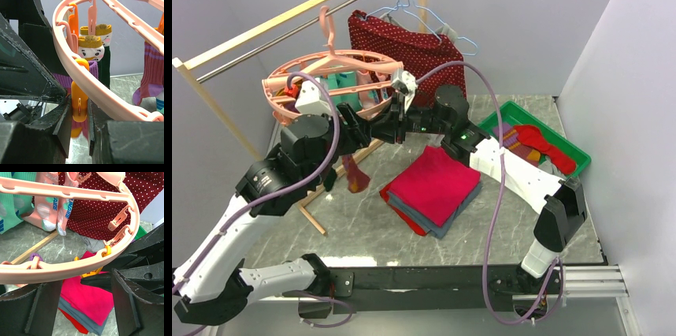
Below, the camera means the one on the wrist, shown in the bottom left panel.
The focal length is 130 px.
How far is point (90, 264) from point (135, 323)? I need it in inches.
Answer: 2.2in.
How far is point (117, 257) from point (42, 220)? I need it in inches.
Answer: 16.1in.
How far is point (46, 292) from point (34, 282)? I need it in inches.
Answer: 0.4in.
